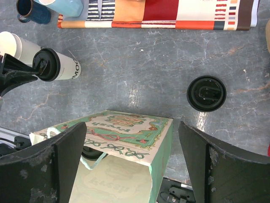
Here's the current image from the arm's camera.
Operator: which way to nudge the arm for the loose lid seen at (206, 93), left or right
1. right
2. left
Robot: 1. right
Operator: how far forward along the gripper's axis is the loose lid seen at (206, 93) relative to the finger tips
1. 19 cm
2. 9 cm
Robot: 1. 19 cm
